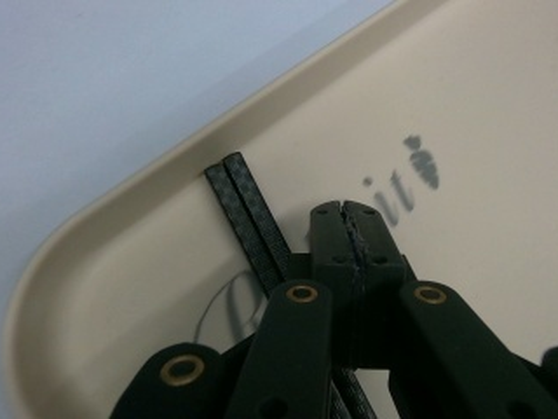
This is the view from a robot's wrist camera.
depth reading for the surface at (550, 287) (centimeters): 11.9
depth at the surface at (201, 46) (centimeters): 14.5
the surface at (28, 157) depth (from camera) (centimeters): 12.7
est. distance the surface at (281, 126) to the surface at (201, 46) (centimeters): 4.6
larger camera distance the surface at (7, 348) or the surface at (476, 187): surface at (476, 187)
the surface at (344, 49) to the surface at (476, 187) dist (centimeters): 6.9
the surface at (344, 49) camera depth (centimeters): 13.6
